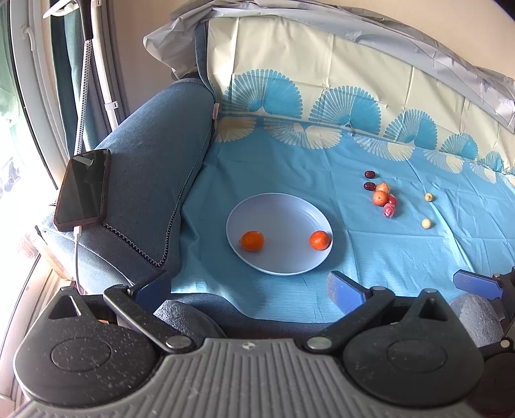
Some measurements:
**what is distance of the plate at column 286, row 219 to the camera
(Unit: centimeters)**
Around 47.1 cm.

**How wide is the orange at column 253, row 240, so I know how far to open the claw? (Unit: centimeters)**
Around 4.2 cm.

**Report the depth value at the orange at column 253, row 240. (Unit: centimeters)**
Around 40.4 cm.

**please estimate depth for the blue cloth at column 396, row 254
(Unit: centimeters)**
Around 42.0 cm.

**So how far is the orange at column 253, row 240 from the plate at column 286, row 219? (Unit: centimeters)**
Around 10.1 cm.

